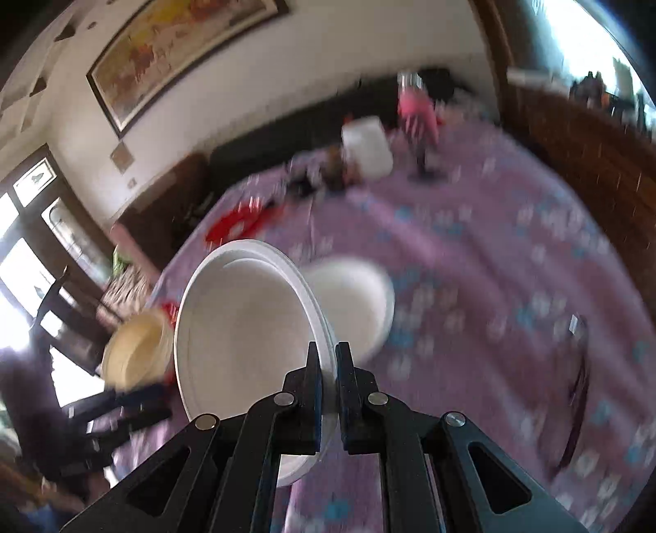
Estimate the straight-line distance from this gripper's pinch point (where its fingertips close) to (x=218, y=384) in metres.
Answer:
0.106

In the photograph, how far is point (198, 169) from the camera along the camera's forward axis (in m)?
1.655

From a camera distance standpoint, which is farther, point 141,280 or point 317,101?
point 141,280

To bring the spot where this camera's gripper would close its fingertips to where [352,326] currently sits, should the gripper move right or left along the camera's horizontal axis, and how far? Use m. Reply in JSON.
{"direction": "right", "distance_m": 0.028}

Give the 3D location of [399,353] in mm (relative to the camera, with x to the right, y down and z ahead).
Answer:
(72, 68, 229)

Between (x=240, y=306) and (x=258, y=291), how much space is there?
2.1cm

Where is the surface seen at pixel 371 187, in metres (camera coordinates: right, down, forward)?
(0.092, -0.185, 0.455)

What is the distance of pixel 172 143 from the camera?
166.1 cm

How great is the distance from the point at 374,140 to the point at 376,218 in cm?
18.9

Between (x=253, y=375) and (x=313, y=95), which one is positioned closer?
(x=253, y=375)

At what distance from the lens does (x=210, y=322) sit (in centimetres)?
18.5

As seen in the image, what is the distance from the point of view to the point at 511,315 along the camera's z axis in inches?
7.76

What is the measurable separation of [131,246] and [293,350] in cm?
154.9

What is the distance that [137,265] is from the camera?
1307 millimetres

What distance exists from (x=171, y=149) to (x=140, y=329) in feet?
7.003

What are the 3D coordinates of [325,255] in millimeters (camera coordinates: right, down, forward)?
(2, -41, 371)

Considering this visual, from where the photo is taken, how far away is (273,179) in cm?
70.8

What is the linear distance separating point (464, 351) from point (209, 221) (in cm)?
72.3

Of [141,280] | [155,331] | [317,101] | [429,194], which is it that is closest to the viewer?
[155,331]

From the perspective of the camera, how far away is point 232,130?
5.231 feet

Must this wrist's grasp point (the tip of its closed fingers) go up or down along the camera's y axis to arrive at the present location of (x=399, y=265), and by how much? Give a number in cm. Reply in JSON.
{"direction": "up", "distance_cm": 5.9}

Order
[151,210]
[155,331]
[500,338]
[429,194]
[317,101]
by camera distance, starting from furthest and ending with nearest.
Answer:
[317,101] → [151,210] → [429,194] → [155,331] → [500,338]

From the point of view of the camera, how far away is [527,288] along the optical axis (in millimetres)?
208

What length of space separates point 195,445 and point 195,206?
1793 millimetres

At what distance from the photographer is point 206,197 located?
66.80 inches

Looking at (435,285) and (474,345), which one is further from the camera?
(435,285)

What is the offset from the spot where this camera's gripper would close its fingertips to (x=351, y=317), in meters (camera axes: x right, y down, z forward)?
(0.027, 0.000, 0.132)
